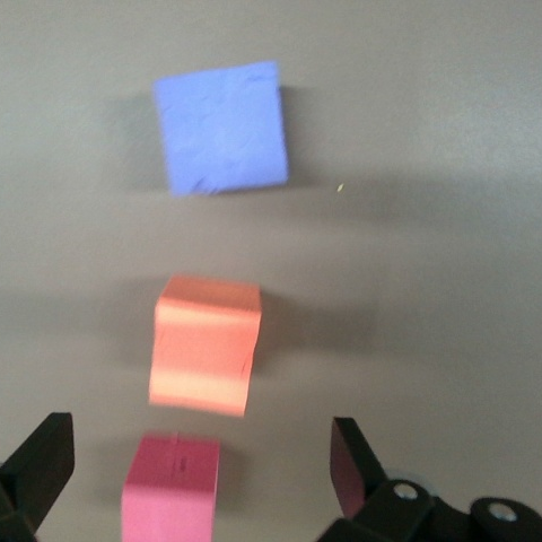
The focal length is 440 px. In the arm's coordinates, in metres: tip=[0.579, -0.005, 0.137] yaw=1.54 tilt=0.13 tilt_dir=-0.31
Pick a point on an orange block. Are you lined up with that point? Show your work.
Orange block: pixel (206, 316)
Spot straight below the gripper: (218, 347)
Gap right in the image ~ -0.007 m
Gap up in the image ~ 0.019 m
Image right, in the arm's axes = (cos(yaw), sin(yaw)) = (cos(1.54), sin(1.54)) = (0.031, 1.000)
Image up, in the arm's axes = (-sin(yaw), cos(yaw)) = (-1.000, 0.031)
Move = gap right * image right + gap up * image up = -0.007 * (0.031, 1.000) + 0.019 * (-1.000, 0.031) = (-0.019, -0.006) m
Target = tip + move = (0.579, -0.005) + (-0.019, -0.006) = (0.560, -0.011) m
Length of the move = sqrt((-0.019)**2 + (-0.006)**2) = 0.01992 m
Lined up (within 0.02 m)? 0.01992 < 0.02, so yes
